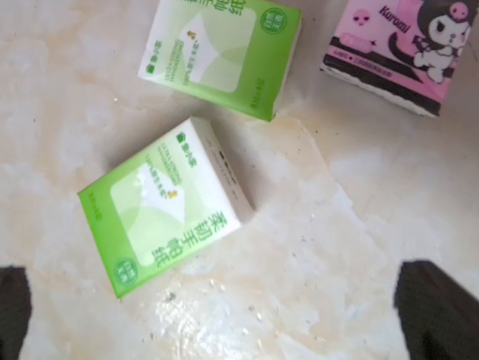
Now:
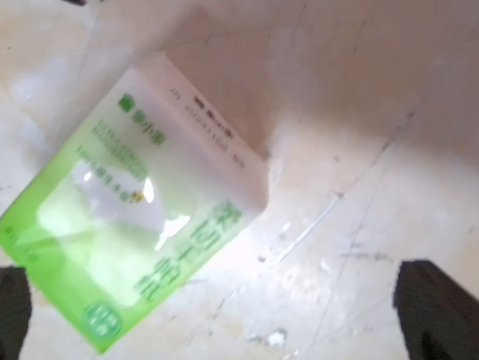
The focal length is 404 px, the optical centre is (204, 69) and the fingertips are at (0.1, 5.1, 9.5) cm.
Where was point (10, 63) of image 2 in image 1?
[335, 145]
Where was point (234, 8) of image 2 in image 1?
out of view
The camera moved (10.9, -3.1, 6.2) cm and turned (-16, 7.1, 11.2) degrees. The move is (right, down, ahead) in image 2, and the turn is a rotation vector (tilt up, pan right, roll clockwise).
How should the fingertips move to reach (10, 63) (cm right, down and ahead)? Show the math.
In image 1: (335, 145)
Lens distortion: small
Corrected for the turn = (335, 145) rotated by (16, -7.1, -11.2) degrees = (282, 10)
Shift in x = 282 - 10 = 272 px
Pixels from centre = 282 - 204 = 78 px
Depth = (focal length * move right - pixels from centre * move ahead) / shift = (404 * 10.9 - 78 * 6.2) / 272 = (4403.6 - 483.6) / 272 = 3920 / 272 = 14.4 cm
Right of the camera = (x - centre x) * depth / focal length = (10 - 204) * 14.4 / 404 = -6.9 cm
Down from the camera = (y - centre y) * depth / focal length = (63 - 69) * 14.4 / 404 = -0.2 cm
Offset = (right, down, depth) - fingertips = (-6.9, -0.2, 14.4) - (0.1, 5.1, 9.5) = (-7.0, -5.3, 4.9) cm
Would closing now pinch that exact spot? no
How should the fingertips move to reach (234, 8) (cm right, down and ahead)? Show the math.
In image 1: out of view, so can't triangulate
Estimated depth ~ 12.8 cm
Right of the camera = (x - centre x) * depth / focal length = (234 - 204) * 12.8 / 404 = 1.0 cm
Down from the camera = (y - centre y) * depth / focal length = (8 - 69) * 12.8 / 404 = -1.9 cm
Offset = (right, down, depth) - fingertips = (1.0, -1.9, 12.8) - (0.1, 5.1, 9.5) = (0.9, -7.0, 3.3) cm
Would closing now pinch that exact spot? no
